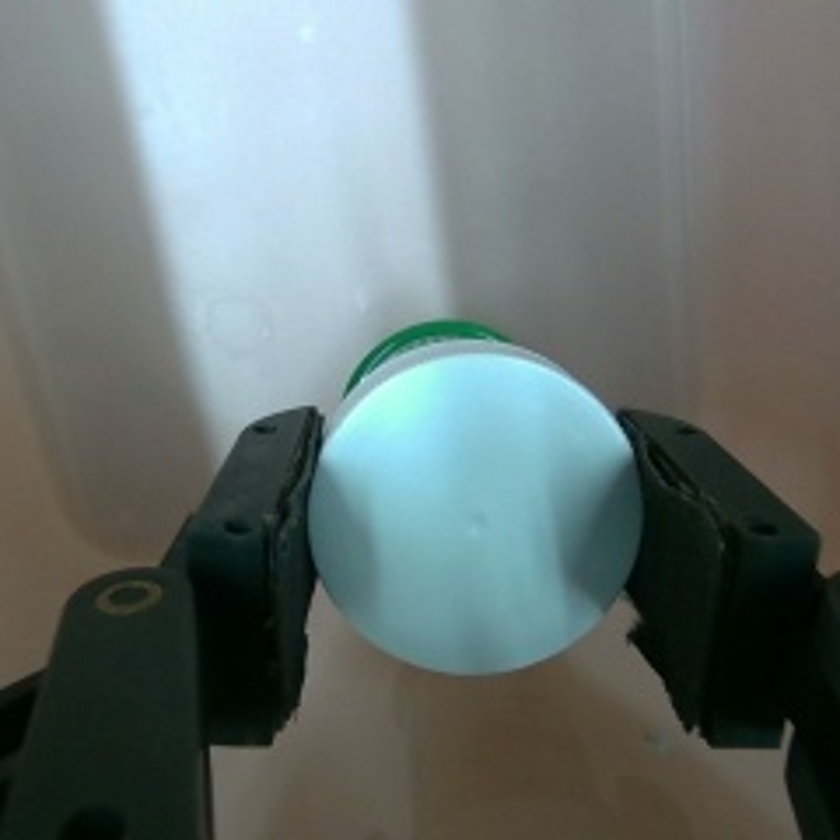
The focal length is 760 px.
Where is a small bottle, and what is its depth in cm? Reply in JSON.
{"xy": [477, 512], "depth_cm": 8.8}
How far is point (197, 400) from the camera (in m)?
0.160
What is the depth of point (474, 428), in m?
0.087
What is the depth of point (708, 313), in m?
0.161
